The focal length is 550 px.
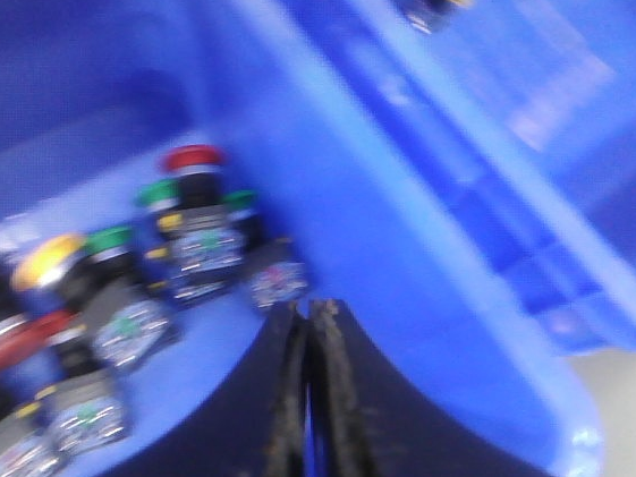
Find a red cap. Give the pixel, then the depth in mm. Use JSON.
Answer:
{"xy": [192, 159], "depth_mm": 326}

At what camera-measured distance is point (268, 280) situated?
341 millimetres

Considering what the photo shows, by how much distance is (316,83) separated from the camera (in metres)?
0.237

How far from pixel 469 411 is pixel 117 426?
7.15 inches

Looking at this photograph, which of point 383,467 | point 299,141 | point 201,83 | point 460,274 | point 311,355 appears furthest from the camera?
point 201,83

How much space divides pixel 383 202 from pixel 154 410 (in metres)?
0.195

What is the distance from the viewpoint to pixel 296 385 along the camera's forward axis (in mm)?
91

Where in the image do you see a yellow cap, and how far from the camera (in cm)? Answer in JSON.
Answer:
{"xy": [45, 258], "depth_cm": 29.2}

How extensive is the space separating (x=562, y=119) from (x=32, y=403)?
44.0 cm

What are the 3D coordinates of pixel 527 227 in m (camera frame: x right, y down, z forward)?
(0.094, -0.005, 0.253)

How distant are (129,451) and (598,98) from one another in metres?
0.457

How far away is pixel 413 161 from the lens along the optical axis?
0.284 meters

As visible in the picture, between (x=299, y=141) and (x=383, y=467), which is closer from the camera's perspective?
(x=383, y=467)

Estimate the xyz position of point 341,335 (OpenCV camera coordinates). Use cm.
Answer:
(0.4, 1.8, 10.3)

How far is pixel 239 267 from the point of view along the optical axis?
0.319m

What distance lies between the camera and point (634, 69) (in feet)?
1.661

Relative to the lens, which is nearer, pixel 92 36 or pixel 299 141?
pixel 299 141

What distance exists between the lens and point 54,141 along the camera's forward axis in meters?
0.373

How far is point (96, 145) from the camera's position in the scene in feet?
1.247
